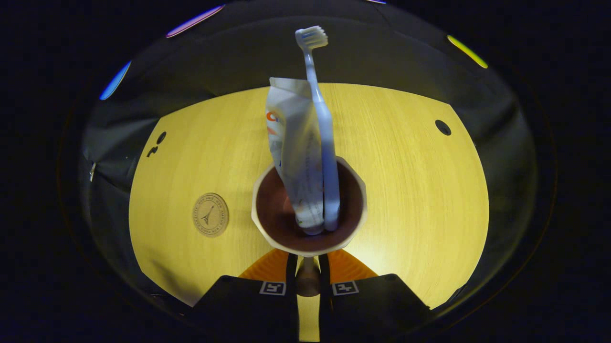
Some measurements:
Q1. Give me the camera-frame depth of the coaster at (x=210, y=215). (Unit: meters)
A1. 0.241 meters

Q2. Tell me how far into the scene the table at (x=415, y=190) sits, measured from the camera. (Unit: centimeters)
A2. 22.7 centimeters

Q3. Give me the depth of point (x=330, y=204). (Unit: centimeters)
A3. 9.7 centimeters

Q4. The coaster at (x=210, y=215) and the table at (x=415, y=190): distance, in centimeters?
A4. 38.5 centimeters

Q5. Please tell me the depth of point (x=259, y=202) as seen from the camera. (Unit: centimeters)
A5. 10.2 centimeters

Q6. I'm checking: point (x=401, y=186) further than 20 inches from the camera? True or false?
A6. false

